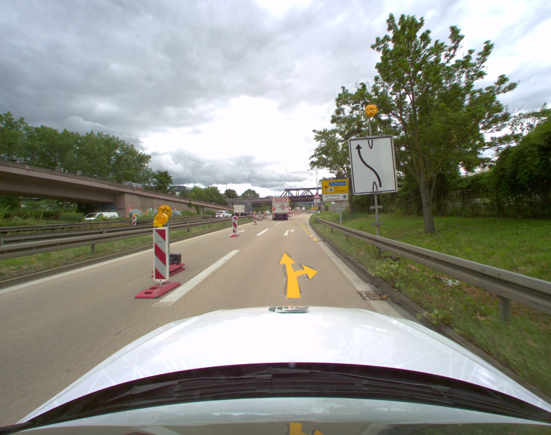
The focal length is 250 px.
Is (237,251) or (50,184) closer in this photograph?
(237,251)

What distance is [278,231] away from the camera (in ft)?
63.6

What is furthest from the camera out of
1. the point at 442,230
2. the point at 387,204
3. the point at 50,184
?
the point at 50,184

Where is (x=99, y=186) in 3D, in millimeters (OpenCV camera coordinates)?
(-25912, -4575, 37612)

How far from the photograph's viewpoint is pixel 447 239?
8.55m

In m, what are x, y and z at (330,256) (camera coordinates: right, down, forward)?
(1.87, 1.32, 8.32)

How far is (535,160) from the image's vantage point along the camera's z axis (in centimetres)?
886

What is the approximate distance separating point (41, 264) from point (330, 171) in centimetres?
2462

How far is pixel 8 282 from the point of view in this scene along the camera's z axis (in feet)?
18.9

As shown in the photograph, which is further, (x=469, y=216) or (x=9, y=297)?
(x=469, y=216)

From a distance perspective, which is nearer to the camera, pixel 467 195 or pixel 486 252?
pixel 486 252

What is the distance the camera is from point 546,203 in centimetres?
1011

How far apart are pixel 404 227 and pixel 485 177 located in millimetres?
5086

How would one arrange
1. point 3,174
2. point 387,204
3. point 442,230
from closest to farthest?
point 442,230 < point 387,204 < point 3,174

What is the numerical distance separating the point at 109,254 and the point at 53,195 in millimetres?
34428

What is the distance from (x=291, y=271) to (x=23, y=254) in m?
6.83

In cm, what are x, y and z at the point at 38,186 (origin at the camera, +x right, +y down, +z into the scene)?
(-2957, -390, 3213)

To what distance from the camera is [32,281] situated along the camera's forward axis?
6.04m

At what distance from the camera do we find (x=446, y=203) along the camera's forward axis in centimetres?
1696

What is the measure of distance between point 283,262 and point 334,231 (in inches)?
314

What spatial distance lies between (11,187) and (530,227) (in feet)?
146

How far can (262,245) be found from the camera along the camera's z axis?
11.5 meters

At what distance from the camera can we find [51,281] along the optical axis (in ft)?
19.8
